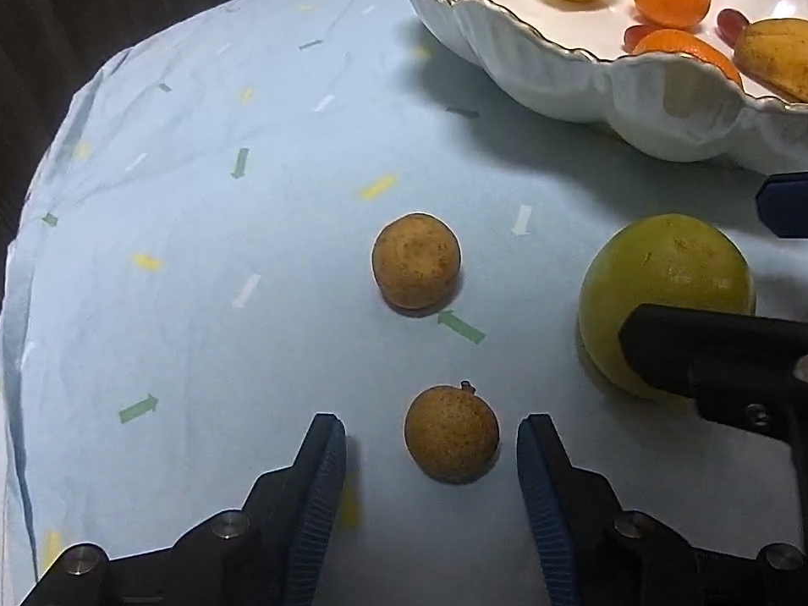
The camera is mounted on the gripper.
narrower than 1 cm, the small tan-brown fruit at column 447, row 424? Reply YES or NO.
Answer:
NO.
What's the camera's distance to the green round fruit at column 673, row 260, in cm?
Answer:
10.8 cm.
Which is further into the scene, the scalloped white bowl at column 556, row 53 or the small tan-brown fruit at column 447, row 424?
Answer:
The scalloped white bowl.
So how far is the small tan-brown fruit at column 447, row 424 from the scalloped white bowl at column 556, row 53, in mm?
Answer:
108 mm.
